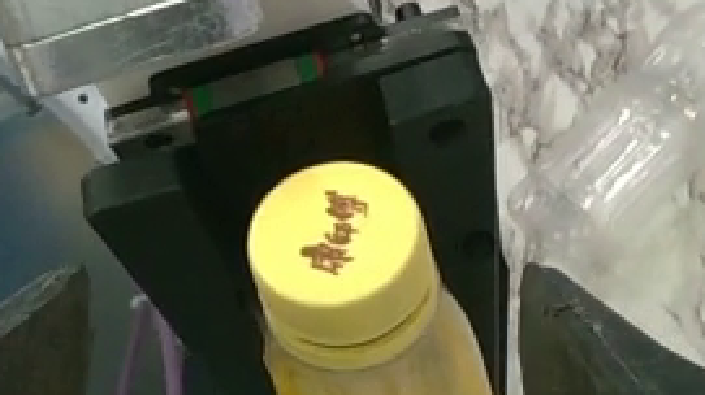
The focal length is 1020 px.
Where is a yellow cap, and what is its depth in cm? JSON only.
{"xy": [336, 240], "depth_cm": 16.5}
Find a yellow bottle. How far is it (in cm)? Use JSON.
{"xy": [370, 354], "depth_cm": 17.1}
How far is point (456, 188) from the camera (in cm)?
21.4
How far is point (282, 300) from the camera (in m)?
0.164
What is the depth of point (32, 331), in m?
0.122
